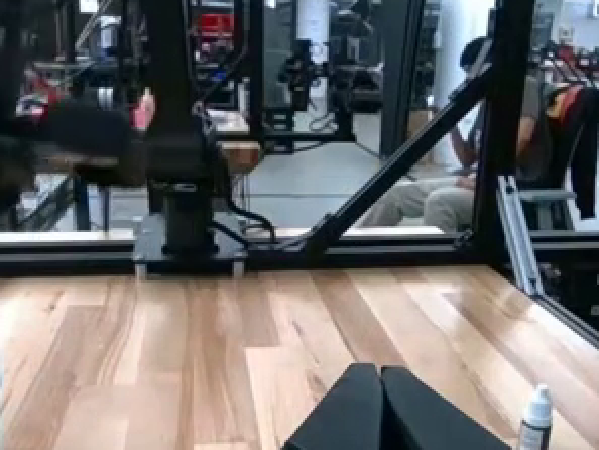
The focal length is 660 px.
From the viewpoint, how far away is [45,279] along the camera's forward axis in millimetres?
737

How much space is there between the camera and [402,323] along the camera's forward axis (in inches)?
24.54

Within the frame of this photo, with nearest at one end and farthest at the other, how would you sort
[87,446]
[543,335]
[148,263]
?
[87,446] → [543,335] → [148,263]

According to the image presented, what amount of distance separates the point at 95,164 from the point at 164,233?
46.5 centimetres

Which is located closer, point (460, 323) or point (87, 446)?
point (87, 446)

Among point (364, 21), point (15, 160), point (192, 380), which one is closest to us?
point (15, 160)

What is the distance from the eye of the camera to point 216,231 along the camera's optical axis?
795 millimetres

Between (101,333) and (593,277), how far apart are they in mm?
626

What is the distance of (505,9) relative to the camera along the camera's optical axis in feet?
2.436

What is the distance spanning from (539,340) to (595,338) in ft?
0.176

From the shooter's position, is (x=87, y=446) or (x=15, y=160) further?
(x=87, y=446)

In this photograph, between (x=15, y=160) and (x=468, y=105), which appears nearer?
(x=15, y=160)

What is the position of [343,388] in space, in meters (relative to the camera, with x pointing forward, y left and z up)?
(0.092, -0.006, -0.024)

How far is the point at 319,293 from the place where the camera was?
0.702 meters

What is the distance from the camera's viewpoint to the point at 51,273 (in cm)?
75.0

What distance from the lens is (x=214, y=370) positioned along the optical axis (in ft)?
1.734

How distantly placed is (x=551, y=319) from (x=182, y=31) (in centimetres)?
46.0

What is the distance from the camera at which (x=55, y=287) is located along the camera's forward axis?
0.709m

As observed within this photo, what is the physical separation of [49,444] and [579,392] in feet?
1.286

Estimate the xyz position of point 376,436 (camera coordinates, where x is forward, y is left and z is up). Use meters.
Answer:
(0.076, -0.009, -0.026)

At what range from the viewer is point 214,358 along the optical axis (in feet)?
1.801

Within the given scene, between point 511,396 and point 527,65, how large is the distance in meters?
0.432

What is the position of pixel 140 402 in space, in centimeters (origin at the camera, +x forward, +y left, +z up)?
(47.9, 11.8, -13.2)
